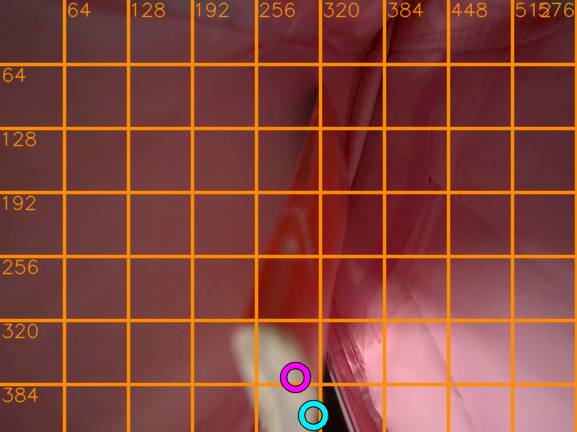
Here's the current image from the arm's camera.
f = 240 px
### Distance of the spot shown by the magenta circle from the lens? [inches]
2.7 inches

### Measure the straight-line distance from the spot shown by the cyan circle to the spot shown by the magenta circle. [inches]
0.5 inches

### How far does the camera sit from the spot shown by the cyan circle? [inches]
2.6 inches

